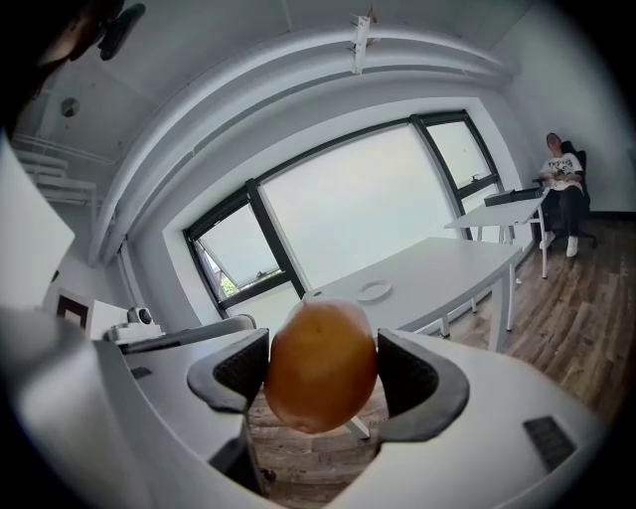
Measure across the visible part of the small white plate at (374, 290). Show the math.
True size ≈ 13.8 cm
Edge pixels: (357, 296), (391, 285)
Size in pixels = sqrt((391 - 357)^2 + (296 - 285)^2) = 36 px
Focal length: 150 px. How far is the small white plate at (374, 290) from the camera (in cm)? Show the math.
Distance = focal length * true size / size in pixels = 150 * 13.8 / 36 = 57.5 cm
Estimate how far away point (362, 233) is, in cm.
122.8
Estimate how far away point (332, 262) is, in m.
1.27
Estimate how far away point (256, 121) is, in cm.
81.6
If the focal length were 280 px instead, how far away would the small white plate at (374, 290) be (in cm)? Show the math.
Distance = focal length * true size / size in pixels = 280 * 13.8 / 36 = 107.3 cm
